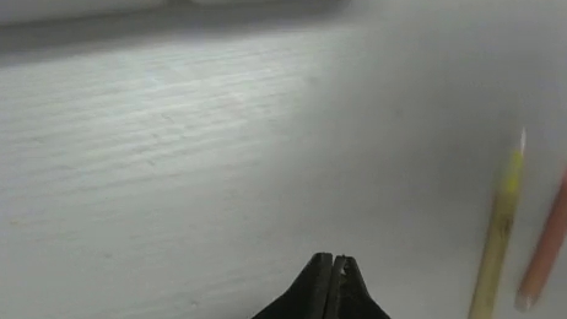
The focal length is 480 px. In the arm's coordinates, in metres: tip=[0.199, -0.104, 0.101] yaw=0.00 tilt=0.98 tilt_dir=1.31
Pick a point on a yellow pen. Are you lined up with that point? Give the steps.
Yellow pen: at (506, 195)
Where the gripper would land, going straight down: (274, 254)
Offset right in the picture: about 0.132 m
Offset up in the picture: about 0.032 m
Picture right, in the arm's axes = (cos(yaw), sin(yaw)) = (cos(0.00), sin(0.00)) = (1.000, 0.000)
Picture up, in the arm's axes = (-sin(yaw), cos(yaw)) = (0.000, 1.000)
Move = offset right * picture right + offset up * picture up = 0.132 * (1.000, 0.000) + 0.032 * (0.000, 1.000) = (0.132, 0.032) m
Target = tip + move = (0.199, -0.104) + (0.132, 0.032) = (0.331, -0.072) m
Distance to move = sqrt(0.132^2 + 0.032^2) = 0.136 m
Lined up (within 0.02 m)? 0.136 >= 0.02, so no
